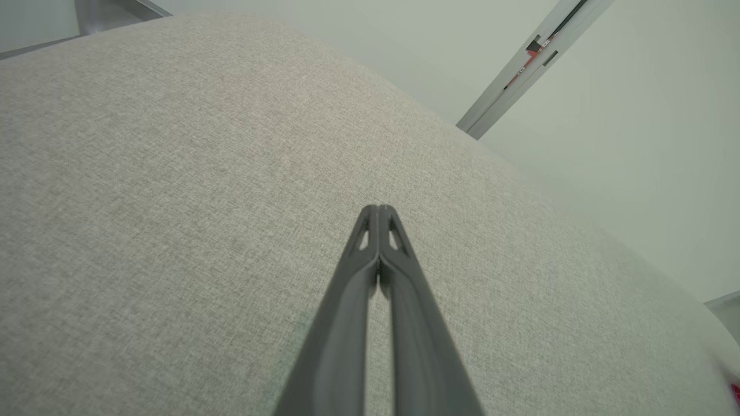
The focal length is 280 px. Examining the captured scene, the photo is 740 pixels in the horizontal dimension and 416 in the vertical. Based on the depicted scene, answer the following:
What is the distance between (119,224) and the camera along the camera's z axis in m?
0.14

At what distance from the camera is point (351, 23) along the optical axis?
645 mm

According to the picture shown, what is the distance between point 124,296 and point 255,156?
110mm

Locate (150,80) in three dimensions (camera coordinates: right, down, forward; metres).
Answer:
(-0.164, -0.086, 0.202)

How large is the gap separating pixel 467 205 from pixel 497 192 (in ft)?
0.23

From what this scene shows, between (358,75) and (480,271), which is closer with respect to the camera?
(480,271)

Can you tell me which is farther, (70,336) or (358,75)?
(358,75)

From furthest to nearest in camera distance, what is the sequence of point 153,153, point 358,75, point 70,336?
point 358,75 > point 153,153 > point 70,336

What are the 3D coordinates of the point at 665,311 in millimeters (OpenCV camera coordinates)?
(385, 153, 346)

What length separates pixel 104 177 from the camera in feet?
0.48

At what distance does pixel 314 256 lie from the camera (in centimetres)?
17.1

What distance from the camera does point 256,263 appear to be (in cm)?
15.4

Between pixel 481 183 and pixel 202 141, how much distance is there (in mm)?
273

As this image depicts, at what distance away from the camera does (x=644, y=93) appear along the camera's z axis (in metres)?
0.56

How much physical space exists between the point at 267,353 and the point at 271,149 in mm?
136

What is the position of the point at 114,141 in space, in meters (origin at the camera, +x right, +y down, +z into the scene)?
(-0.151, -0.032, 0.159)

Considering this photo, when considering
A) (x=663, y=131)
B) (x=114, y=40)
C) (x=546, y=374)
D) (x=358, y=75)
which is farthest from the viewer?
(x=663, y=131)

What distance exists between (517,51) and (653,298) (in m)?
0.51

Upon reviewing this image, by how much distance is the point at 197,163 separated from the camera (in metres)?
0.17

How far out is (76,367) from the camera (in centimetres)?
10.1

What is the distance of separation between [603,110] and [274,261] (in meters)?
0.76

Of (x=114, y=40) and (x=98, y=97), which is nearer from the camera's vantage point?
(x=98, y=97)

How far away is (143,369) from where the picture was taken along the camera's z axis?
0.361ft
